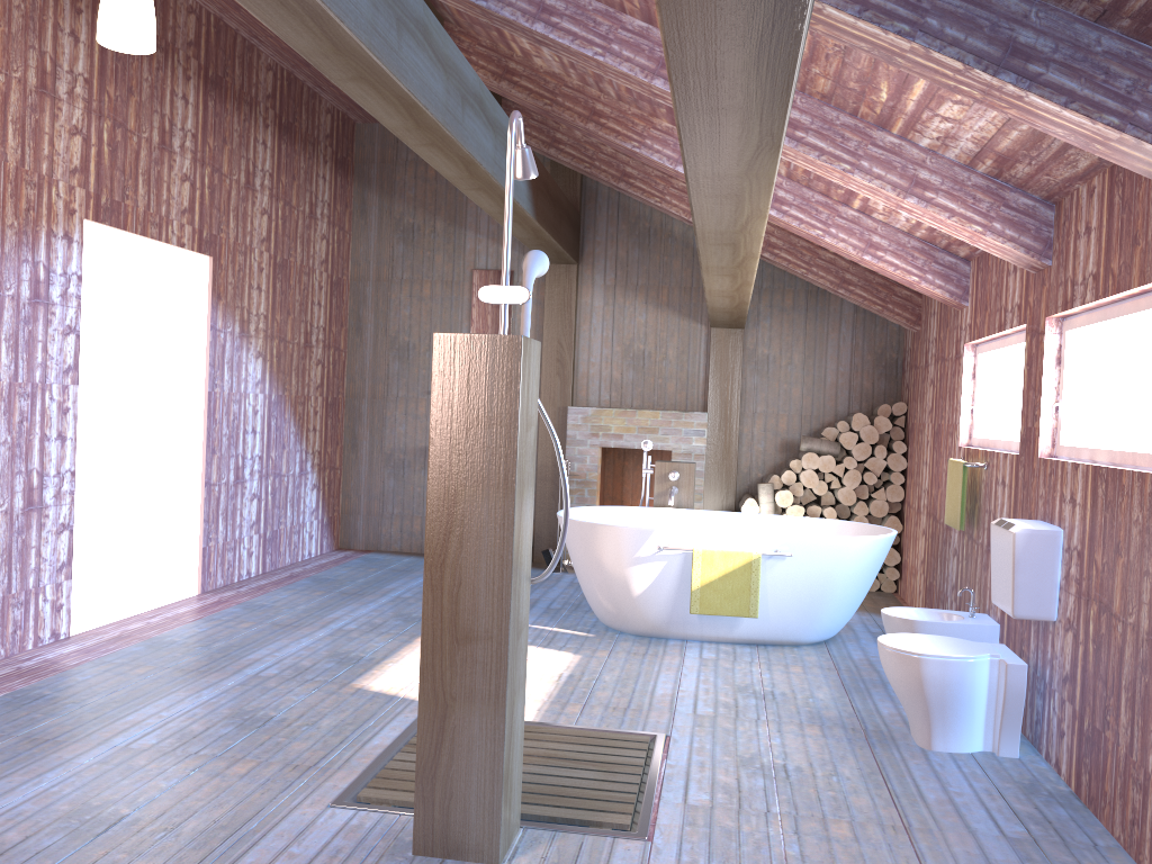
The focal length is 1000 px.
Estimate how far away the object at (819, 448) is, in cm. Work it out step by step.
Edges: (799, 445), (843, 450)
Real span ≈ 33.6 cm
Apparent span = √((843 - 799)² + (450 - 445)²) = 44 px
Distance from the camera = focal length · real span / apparent span = 1000 · 33.6 / 44 = 763.6 cm
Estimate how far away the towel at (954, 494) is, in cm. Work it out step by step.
Edges: (958, 458), (954, 528)
Real span ≈ 37.2 cm
Apparent span = √((958 - 954)² + (528 - 458)²) = 70 px
Distance from the camera = focal length · real span / apparent span = 1000 · 37.2 / 70 = 531.4 cm
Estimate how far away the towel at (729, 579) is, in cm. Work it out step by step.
Edges: (691, 583), (759, 583)
Real span ≈ 36.9 cm
Apparent span = 759 - 691 = 68 px
Distance from the camera = focal length · real span / apparent span = 1000 · 36.9 / 68 = 542.6 cm
